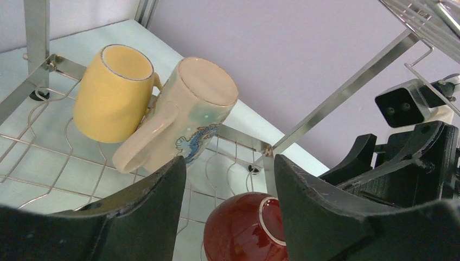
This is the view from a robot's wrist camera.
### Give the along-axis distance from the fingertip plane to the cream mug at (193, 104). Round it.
0.10 m

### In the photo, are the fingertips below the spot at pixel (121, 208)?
No

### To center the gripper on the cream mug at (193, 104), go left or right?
Left

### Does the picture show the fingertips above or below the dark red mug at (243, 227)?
Above

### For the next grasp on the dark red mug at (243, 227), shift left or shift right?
Right

